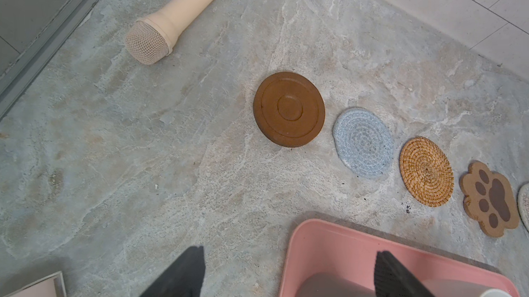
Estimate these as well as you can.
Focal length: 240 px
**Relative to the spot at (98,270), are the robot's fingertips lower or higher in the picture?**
In the picture, the robot's fingertips appear higher than the spot at (98,270).

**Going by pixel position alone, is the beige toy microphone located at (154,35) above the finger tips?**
Yes.

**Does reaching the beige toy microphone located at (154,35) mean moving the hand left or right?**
Hmm, left.

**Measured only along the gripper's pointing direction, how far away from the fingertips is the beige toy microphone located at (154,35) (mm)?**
239 millimetres from the fingertips.

